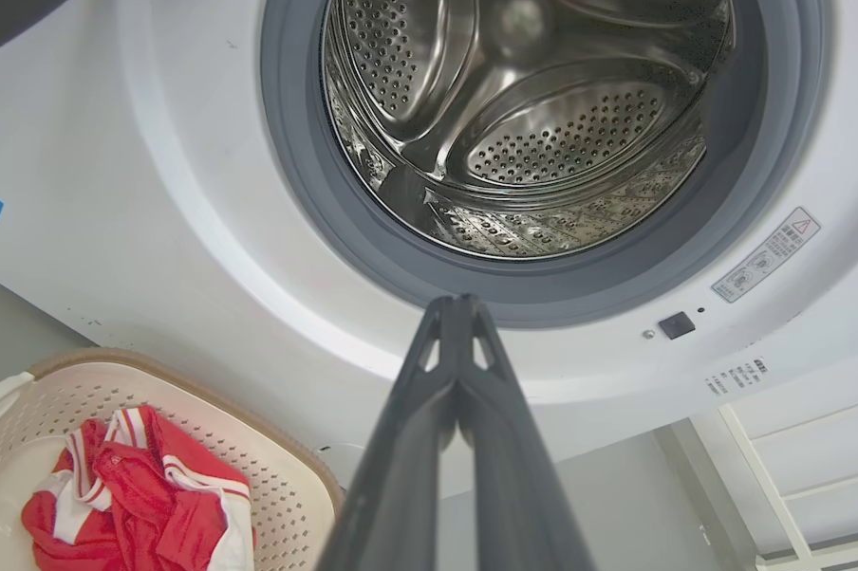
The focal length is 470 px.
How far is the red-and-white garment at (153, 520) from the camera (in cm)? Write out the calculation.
Actual size ≈ 17.2 cm
Edge pixels: (23, 520), (250, 520)
Apparent size = 250 − 23 = 227 px
Distance from the camera = focal length × actual size ÷ apparent size = 470 × 17.2 ÷ 227 = 35.6 cm
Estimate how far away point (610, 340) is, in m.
0.411
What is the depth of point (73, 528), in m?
0.355
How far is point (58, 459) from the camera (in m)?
0.424
